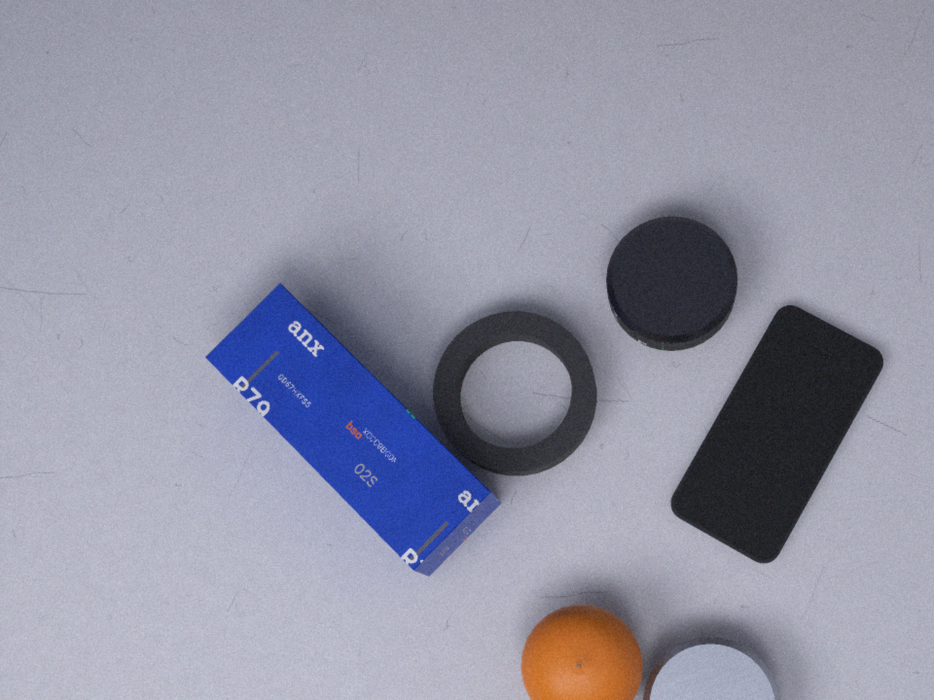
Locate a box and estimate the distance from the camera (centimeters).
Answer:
[353, 432], 101.5 centimeters

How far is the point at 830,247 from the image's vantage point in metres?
1.07

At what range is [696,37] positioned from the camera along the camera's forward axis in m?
1.11

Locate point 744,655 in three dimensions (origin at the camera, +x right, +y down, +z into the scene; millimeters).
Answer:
(172, 189, 994)

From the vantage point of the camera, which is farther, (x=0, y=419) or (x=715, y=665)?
(x=0, y=419)

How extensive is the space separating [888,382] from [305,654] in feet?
1.38

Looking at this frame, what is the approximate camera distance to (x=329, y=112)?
44.60 inches

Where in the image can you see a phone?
(776, 434)

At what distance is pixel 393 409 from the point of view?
3.330 ft

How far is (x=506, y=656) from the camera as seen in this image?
3.432 feet

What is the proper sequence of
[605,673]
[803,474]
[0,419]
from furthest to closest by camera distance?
[0,419]
[803,474]
[605,673]

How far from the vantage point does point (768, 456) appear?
104.2 cm

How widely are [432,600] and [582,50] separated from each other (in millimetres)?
392

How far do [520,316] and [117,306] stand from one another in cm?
28.6

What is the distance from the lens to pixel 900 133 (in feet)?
3.55

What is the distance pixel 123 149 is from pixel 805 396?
1.659 feet

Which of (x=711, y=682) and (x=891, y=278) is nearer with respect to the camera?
(x=711, y=682)

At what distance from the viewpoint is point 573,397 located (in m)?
1.05

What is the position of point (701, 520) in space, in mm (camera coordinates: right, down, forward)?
(152, 110, 1040)
